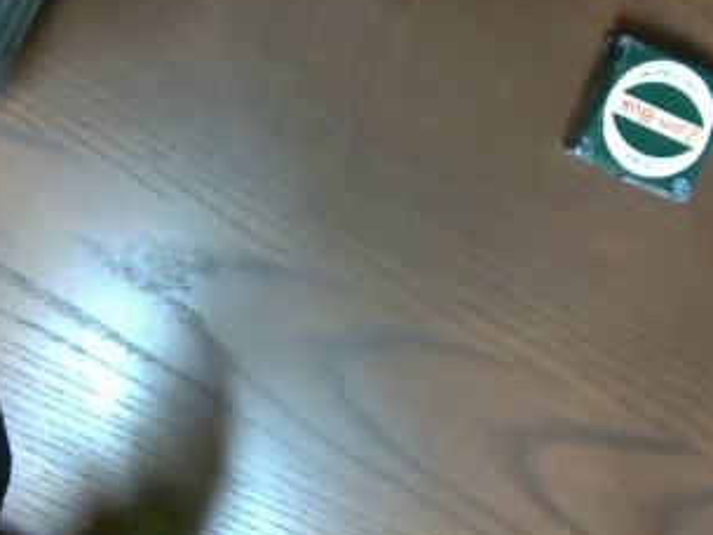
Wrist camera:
Estimate the round label at (657, 106)'s real width, not how big it looks in the image. (Unit: m) Round it. Leave out the unit.
=> 0.05
depth from camera for the round label at (657, 106)
(Unit: m) Round it. Leave out the unit.
=> 0.36
